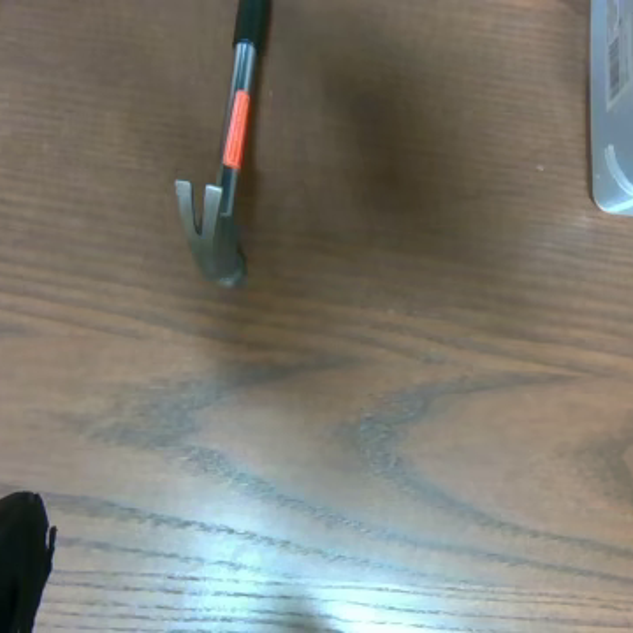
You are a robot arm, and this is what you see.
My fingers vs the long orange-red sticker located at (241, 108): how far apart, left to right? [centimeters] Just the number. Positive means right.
-5.1
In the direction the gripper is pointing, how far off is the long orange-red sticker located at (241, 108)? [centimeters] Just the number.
18.2
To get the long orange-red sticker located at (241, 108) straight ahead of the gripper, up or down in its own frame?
up
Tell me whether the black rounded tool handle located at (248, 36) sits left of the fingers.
yep
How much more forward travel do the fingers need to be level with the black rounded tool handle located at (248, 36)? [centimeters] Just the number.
20.8
